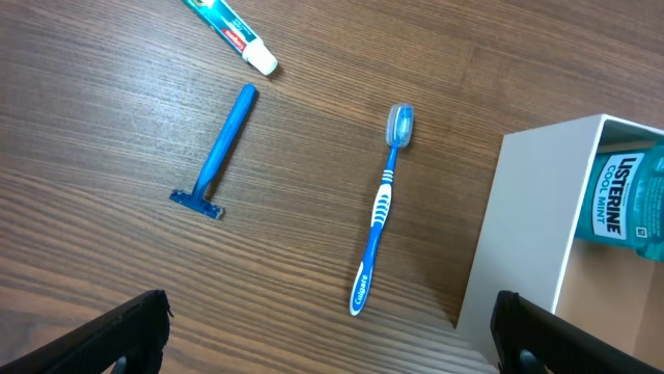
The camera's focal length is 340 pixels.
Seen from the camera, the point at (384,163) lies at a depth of 0.297 m.
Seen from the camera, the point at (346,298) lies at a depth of 0.296 m.
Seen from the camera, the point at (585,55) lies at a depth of 0.315 m.
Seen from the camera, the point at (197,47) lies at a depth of 0.281 m.
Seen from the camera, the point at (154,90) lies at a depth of 0.278 m.
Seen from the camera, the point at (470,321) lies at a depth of 0.286 m.
